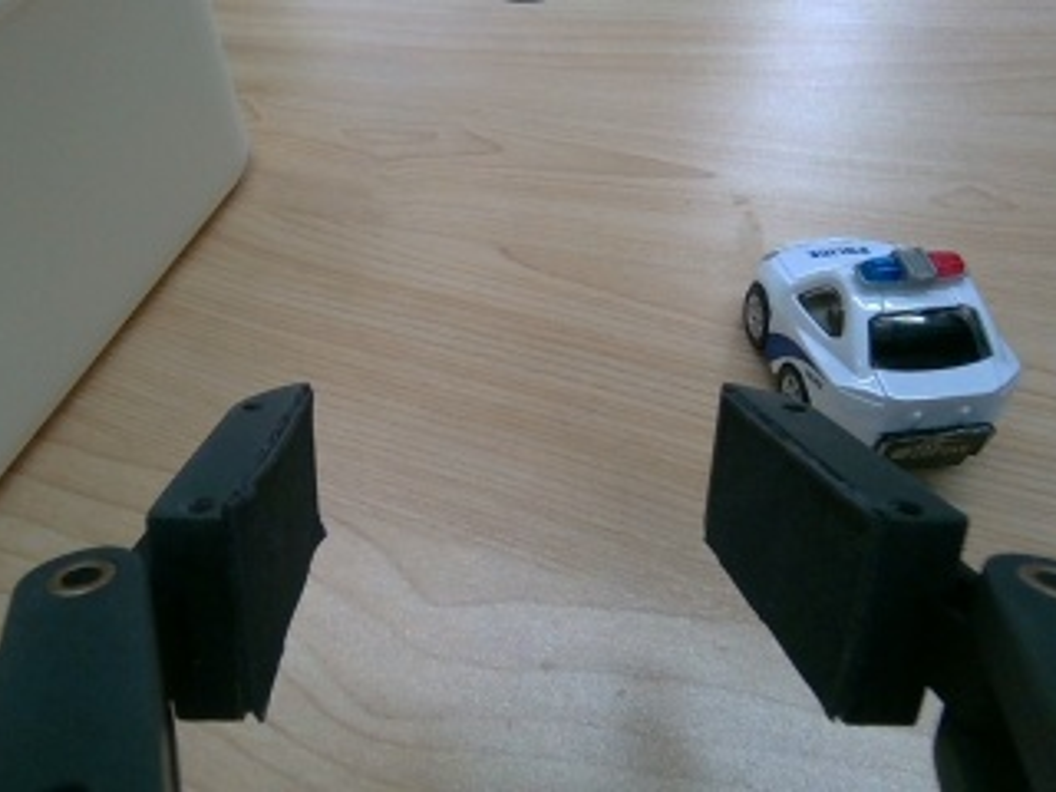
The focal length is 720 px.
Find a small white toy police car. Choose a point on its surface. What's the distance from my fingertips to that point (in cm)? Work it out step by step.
Where the fingertips would meet: pixel (507, 437), depth: about 11.2 cm
Small white toy police car: pixel (876, 338), depth: about 14.8 cm
Ahead = object depth - fingertip depth = 14.8 - 11.2 = 3.6 cm
Right of the fingertips: about 7.9 cm
Down from the fingertips: about -1.8 cm
Total distance = sqrt(ahead^2 + right^2 + down^2) = sqrt(3.6^2 + 7.9^2 + (-1.8)^2) = 8.9 cm
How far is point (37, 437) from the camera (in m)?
0.193
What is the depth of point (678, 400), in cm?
17.8
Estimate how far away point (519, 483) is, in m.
0.169
